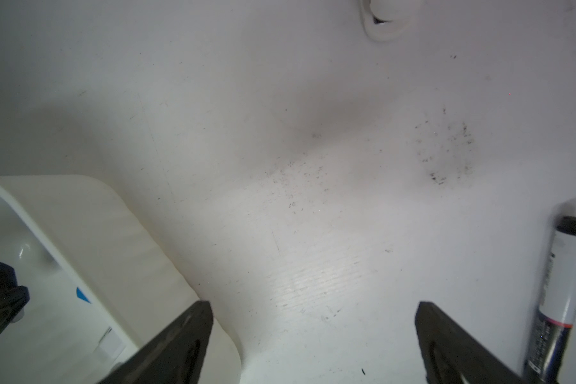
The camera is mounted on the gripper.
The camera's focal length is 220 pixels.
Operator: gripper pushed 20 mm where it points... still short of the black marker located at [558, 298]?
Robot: Yep.
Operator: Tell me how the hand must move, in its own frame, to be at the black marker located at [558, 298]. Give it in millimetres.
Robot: 163 mm to the right, then 33 mm down, then 35 mm forward.
